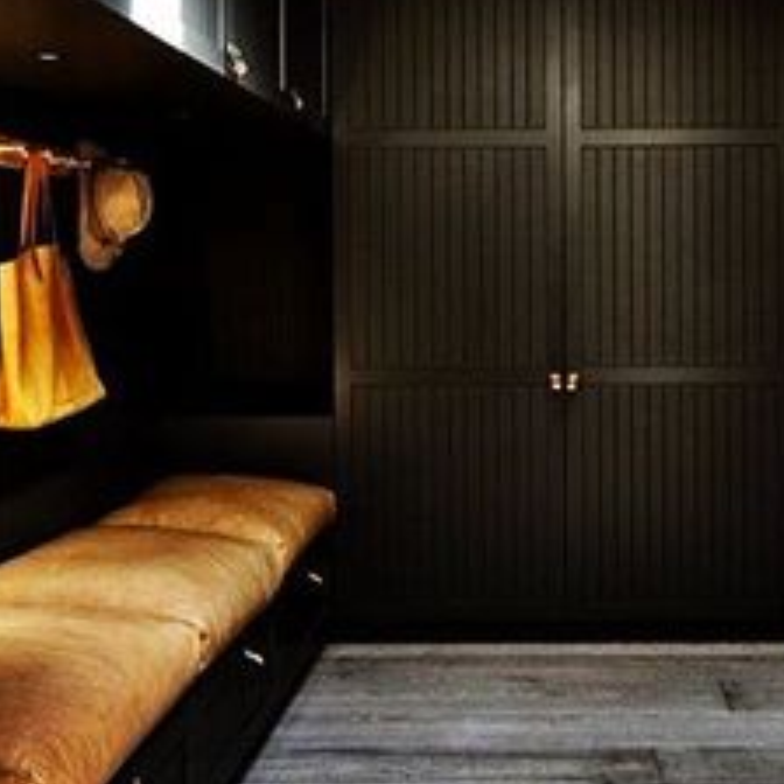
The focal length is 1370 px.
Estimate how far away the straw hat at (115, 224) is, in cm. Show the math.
Endpoints: (103, 161), (103, 272)
Physical size ~ 29.2 cm
Size in the image = 272 - 161 = 111 px
Distance from the camera = focal length * physical size / size in the image = 1370 * 29.2 / 111 = 360.4 cm
